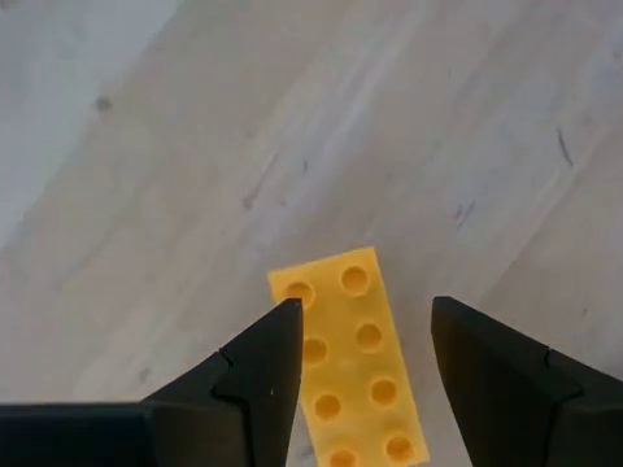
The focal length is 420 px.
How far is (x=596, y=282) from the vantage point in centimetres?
13.4

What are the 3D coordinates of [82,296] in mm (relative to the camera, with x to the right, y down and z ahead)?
(-77, 21, 143)

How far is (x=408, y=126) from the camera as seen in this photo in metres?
0.138

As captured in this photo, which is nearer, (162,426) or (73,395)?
(162,426)

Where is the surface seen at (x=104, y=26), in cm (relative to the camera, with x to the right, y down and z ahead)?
(-7.0, -7.0, 14.3)

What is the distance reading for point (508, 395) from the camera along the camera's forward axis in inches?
2.68

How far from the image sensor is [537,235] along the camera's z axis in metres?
0.135

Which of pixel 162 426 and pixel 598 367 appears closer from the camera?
pixel 162 426

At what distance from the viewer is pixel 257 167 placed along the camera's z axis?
0.460 ft

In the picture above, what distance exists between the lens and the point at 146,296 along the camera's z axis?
142 mm

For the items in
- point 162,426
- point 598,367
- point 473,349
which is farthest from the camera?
point 598,367

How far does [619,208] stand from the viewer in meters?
0.133

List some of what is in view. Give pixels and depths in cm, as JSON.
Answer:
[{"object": "flat yellow studded brick", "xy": [352, 367], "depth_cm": 11.6}]

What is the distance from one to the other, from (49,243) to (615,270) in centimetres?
18.9

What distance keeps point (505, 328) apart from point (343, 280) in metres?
0.046

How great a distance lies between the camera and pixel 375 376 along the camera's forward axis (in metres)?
0.116

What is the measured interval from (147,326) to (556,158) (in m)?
0.146

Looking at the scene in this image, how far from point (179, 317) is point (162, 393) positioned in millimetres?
82
